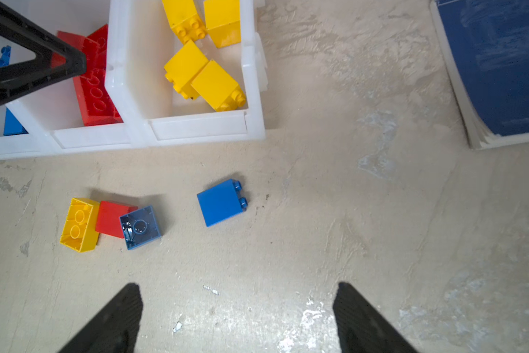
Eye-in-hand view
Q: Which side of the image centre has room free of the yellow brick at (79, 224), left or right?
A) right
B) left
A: A
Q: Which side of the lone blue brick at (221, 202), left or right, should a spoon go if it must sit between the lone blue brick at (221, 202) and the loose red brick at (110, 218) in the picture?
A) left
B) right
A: A
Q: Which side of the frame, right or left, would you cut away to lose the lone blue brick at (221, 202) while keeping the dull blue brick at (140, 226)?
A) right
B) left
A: A
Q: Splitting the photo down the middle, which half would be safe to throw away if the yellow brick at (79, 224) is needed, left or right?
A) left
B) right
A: B
